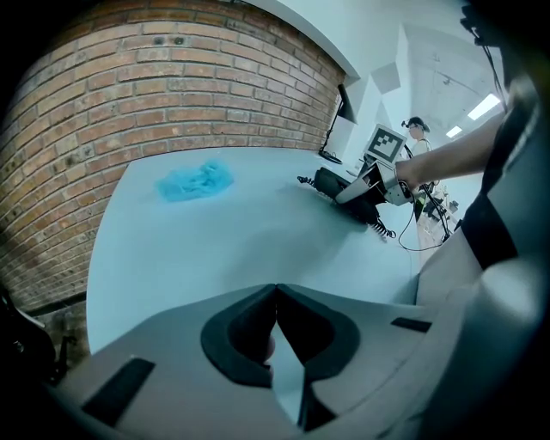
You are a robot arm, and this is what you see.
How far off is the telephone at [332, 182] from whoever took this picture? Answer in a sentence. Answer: Along the camera's viewing axis, the telephone at [332, 182] is 291 mm out.
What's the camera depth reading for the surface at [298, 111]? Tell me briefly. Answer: The camera depth at the surface at [298, 111] is 654 mm.
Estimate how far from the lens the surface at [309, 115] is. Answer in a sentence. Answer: The range from the camera to the surface at [309, 115] is 721 mm.
